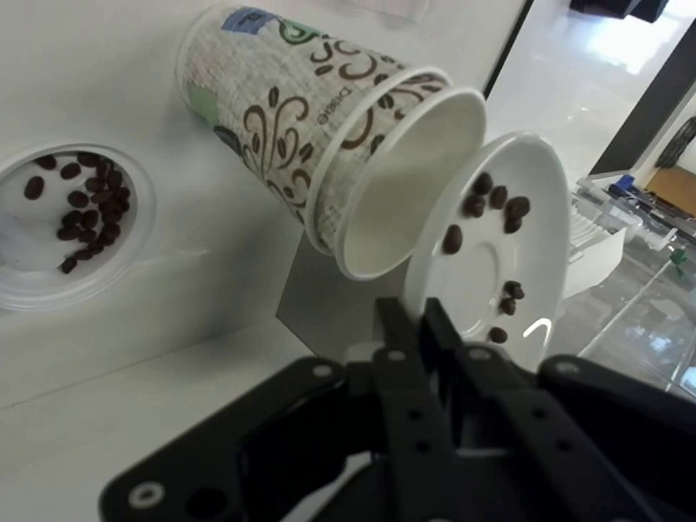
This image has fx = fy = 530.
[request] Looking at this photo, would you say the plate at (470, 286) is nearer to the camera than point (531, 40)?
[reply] Yes.
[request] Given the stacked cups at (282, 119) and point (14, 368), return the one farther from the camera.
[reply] Point (14, 368).
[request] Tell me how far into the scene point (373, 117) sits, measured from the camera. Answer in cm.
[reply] 18.8 centimeters.
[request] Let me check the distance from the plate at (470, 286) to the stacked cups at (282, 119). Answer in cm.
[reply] 9.7 centimeters.
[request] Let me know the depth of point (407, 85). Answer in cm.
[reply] 19.5 centimeters.
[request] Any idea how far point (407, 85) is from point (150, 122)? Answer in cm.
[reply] 13.6 centimeters.
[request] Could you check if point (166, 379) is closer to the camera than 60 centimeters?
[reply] Yes.
